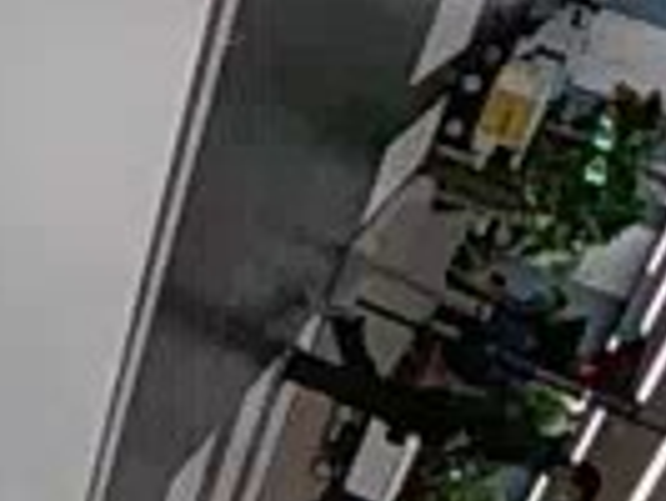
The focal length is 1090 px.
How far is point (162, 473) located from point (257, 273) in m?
0.964

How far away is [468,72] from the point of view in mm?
8351

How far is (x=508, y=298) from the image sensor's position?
9488mm

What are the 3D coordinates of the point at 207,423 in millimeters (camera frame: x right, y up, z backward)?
(-576, -790, -4898)

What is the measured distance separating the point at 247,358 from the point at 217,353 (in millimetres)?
542

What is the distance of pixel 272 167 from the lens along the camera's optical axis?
4.380 metres

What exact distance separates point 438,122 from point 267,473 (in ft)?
9.049

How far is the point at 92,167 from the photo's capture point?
49.0 cm

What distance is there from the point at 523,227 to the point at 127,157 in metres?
8.592

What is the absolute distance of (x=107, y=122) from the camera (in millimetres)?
483

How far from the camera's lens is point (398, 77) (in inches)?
235.43

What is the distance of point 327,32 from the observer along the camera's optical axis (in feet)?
14.389

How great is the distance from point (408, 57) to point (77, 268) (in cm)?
557.5

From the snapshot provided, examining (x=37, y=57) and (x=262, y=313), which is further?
(x=262, y=313)

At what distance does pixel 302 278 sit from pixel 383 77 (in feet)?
3.532

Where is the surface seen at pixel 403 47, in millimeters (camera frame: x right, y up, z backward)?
(331, 1031, -5815)

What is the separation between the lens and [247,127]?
3885mm

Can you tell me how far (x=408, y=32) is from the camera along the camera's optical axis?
18.885 feet

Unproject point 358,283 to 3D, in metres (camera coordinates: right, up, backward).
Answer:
(0.137, -0.220, -7.164)
